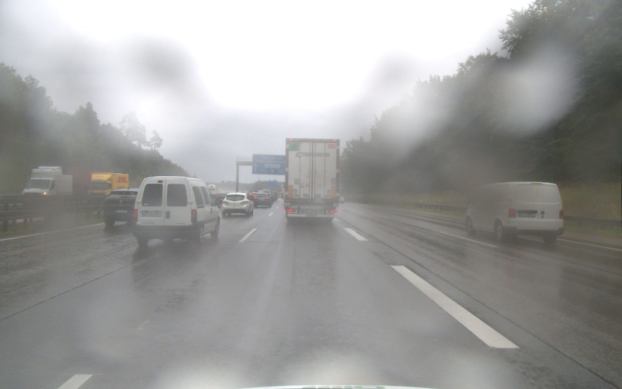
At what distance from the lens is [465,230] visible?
2219 cm

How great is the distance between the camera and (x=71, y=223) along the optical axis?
23873 mm

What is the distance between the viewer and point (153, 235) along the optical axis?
13.8 m

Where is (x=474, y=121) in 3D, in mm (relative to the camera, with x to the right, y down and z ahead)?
(19975, -8396, 65974)

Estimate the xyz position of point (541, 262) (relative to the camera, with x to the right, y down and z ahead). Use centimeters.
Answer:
(687, 205, 1591)

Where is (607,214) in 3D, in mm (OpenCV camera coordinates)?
(14710, 1094, 26430)

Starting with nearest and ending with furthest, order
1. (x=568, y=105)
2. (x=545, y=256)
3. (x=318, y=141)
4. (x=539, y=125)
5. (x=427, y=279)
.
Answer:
(x=427, y=279) → (x=545, y=256) → (x=318, y=141) → (x=568, y=105) → (x=539, y=125)

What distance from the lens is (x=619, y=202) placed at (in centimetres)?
2684

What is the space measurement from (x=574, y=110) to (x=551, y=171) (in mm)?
12409

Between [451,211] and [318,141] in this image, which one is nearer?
[318,141]

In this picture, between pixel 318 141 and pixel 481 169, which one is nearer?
pixel 318 141

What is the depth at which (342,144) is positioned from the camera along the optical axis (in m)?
25.0

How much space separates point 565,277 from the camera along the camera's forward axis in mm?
15919

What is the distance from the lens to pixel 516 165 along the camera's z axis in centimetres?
5340

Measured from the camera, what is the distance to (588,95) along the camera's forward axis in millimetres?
37095

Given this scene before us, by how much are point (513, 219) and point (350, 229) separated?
7.38 metres

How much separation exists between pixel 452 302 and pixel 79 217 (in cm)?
2254

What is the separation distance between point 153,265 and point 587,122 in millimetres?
33107

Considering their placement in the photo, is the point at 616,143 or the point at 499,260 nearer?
the point at 499,260

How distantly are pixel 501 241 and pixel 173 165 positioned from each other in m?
10.6

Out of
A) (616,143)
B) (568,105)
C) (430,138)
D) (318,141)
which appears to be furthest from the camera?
(430,138)

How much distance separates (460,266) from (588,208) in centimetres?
2134

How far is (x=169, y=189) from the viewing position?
13.9 meters
